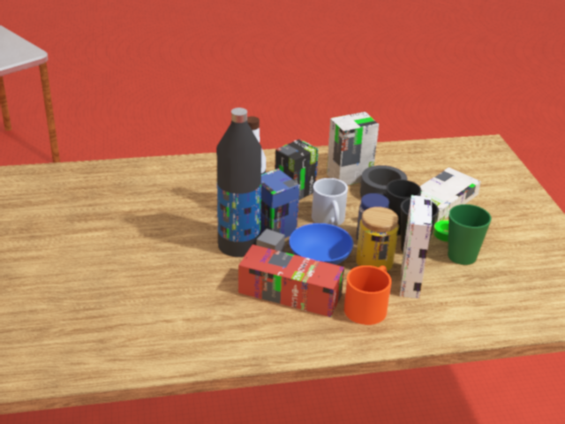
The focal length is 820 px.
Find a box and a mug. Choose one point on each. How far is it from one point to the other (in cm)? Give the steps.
Box: pixel (298, 164), depth ≈ 180.9 cm
Mug: pixel (329, 201), depth ≈ 175.0 cm
Gap across the image ≈ 10.5 cm
Depth gap = 180.9 - 175.0 = 5.9 cm
Straight-line distance = √(gap across the image² + depth gap²) = √(10.5² + 5.9²) = 12.0 cm
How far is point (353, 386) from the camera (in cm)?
228.7
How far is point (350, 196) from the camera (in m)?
1.89
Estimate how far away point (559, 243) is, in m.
1.76
